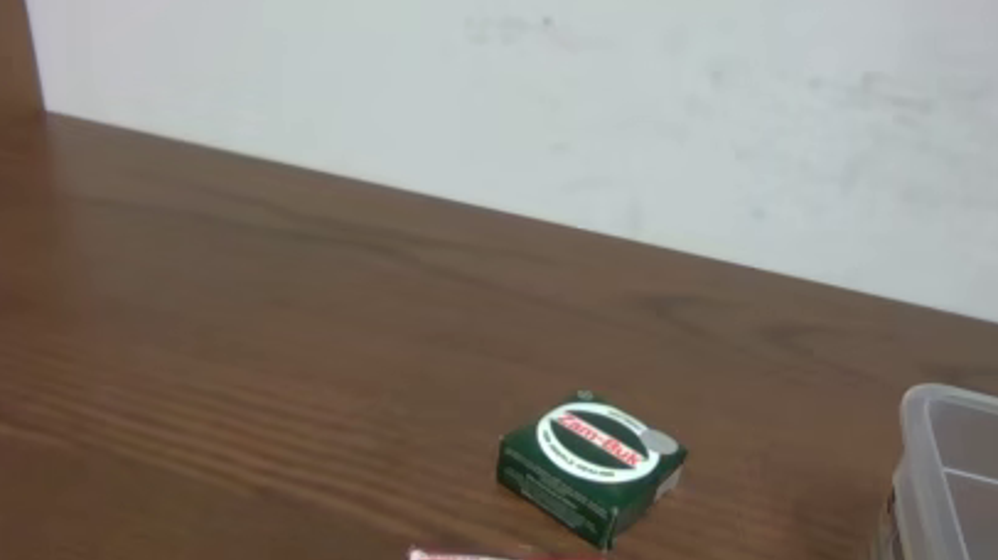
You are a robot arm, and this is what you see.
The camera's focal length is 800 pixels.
From the viewpoint of this photo, the small green box is 34 cm away.
From the image, the width of the small green box is estimated at 6 cm.
